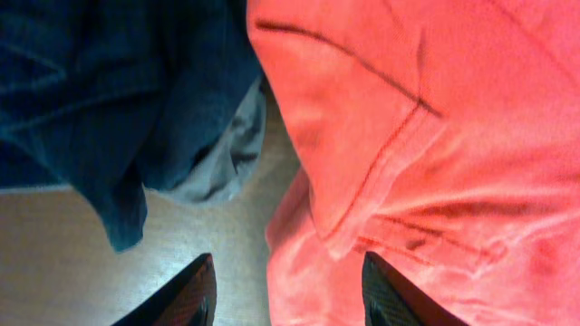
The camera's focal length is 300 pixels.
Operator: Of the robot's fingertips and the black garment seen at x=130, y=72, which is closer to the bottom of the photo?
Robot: the robot's fingertips
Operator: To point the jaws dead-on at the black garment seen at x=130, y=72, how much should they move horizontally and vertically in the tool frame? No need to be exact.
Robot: left by 6 cm, up by 5 cm
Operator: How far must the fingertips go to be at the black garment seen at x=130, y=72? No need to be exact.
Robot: 9 cm
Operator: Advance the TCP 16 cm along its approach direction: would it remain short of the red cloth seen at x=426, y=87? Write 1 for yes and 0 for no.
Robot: 0
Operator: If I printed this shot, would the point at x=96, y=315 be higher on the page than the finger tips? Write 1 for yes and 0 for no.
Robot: 0
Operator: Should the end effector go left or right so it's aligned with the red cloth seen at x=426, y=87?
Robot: right
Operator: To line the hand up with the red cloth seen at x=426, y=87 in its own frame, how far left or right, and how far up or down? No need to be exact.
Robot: right by 7 cm, up by 4 cm
